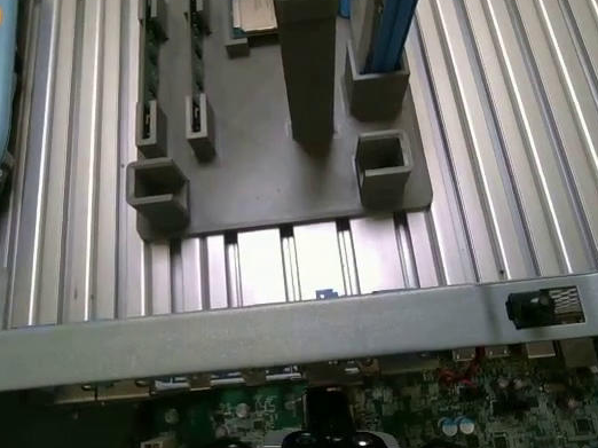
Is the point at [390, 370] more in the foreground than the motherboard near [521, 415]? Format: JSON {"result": true}
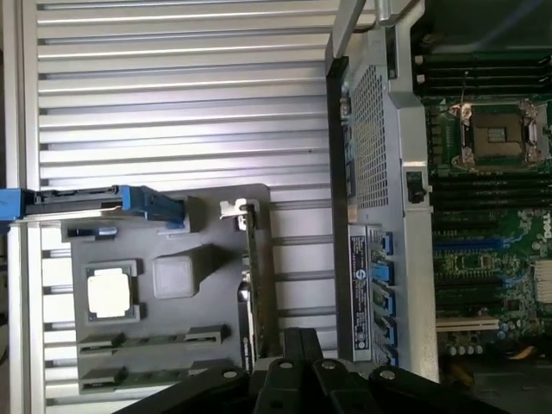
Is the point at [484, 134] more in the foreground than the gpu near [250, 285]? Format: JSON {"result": false}
